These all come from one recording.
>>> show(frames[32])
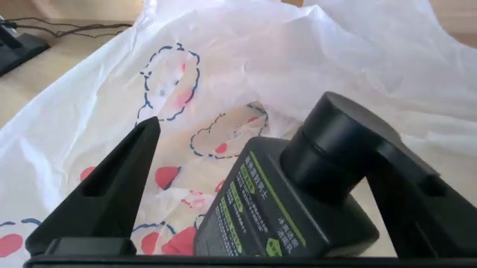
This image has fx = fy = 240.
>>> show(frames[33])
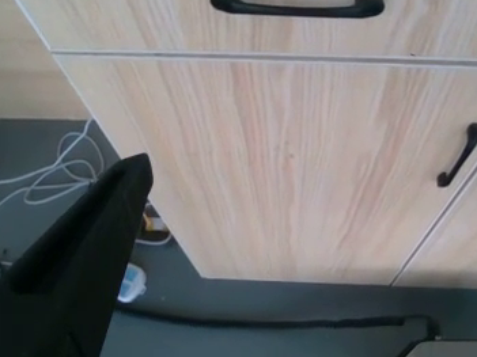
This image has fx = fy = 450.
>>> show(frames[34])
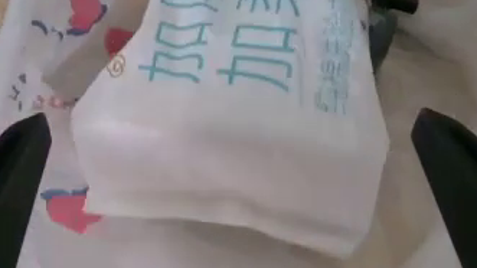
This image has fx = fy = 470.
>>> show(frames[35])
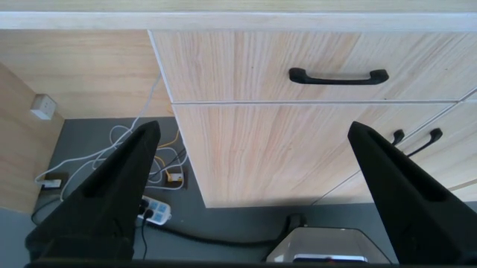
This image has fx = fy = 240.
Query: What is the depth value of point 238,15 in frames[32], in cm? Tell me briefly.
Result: It's about 17.0 cm away.
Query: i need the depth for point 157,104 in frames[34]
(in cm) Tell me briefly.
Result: Around 14.1 cm.
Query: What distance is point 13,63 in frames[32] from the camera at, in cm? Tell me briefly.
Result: Close to 60.6 cm.
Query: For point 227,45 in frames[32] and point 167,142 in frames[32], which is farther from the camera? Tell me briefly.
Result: Point 167,142 in frames[32], by depth.
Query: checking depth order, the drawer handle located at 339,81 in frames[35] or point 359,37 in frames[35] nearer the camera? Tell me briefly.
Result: Point 359,37 in frames[35].
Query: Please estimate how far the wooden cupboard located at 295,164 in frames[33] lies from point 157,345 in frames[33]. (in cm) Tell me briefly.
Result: Somewhere around 66.4 cm.
